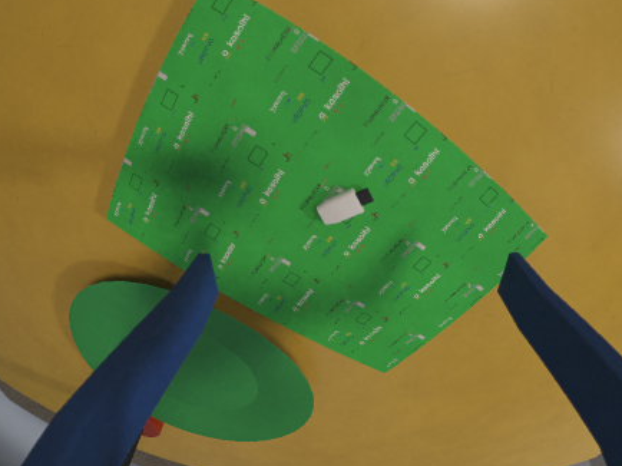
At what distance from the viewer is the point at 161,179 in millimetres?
178

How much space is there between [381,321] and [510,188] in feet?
0.395

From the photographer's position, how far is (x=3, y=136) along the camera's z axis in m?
0.181

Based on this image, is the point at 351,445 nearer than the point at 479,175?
No

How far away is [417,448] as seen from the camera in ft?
1.156

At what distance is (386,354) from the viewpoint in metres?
0.237

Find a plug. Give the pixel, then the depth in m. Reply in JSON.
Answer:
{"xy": [344, 205], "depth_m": 0.169}

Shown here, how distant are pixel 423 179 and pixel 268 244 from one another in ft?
0.308

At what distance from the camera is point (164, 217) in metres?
0.191

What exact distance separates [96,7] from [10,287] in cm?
33.1

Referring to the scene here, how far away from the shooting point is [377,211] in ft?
0.577

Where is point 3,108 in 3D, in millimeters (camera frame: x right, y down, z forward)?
(-240, -92, 168)

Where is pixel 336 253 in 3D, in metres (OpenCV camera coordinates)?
(0.014, 0.012, 0.192)

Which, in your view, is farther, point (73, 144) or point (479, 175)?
point (73, 144)

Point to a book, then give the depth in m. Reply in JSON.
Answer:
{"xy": [297, 145], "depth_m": 0.161}

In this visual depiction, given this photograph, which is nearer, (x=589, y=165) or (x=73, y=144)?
(x=589, y=165)

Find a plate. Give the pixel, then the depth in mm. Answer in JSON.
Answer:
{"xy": [214, 376], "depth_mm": 284}

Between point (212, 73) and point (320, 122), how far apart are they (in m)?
0.059

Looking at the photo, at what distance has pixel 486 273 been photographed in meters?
0.191

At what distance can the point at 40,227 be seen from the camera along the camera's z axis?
8.73 inches
